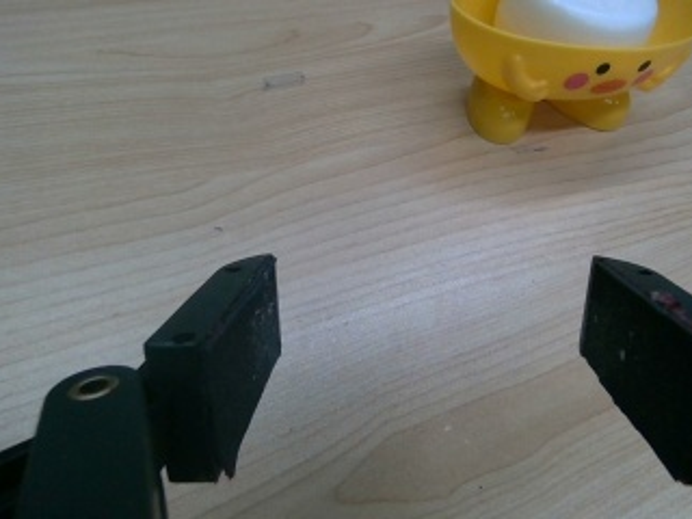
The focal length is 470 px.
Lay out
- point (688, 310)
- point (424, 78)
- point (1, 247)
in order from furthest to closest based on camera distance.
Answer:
point (424, 78) > point (1, 247) > point (688, 310)

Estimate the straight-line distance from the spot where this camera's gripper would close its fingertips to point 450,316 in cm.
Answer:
6.4

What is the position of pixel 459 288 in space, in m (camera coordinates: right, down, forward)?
(0.044, 0.011, 0.177)

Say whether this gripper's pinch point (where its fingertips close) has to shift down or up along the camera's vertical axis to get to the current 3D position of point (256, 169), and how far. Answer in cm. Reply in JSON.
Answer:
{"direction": "up", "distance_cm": 4.4}

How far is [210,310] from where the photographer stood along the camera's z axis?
78 mm

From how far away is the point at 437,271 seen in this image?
0.181m

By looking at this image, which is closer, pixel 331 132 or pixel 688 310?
pixel 688 310

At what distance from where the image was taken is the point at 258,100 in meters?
0.225

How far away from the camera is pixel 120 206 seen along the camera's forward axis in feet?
0.613

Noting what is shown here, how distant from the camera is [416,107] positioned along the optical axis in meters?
0.232

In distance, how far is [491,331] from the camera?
0.553 feet

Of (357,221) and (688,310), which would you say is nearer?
(688,310)

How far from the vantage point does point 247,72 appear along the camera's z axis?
0.236 metres

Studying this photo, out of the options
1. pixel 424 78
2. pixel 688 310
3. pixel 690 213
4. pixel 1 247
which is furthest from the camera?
pixel 424 78

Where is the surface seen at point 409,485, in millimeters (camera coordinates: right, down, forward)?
(20, 69, 140)

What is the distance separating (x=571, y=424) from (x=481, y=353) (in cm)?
3.8

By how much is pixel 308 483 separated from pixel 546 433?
79 millimetres

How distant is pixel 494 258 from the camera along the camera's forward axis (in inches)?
7.34

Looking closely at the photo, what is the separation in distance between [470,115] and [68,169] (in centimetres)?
17.9

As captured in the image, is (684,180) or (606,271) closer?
(606,271)

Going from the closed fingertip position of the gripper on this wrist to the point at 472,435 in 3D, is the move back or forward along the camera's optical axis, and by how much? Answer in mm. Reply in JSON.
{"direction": "forward", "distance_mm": 38}

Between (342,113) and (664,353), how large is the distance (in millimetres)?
183

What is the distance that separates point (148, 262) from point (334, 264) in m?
0.067

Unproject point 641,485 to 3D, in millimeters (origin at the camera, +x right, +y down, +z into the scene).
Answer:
(96, 73, 143)

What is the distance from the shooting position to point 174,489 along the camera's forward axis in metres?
0.136

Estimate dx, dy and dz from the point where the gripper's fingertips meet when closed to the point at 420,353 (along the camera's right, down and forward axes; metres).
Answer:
(0.006, 0.026, 0.052)

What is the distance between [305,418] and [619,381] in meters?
0.095
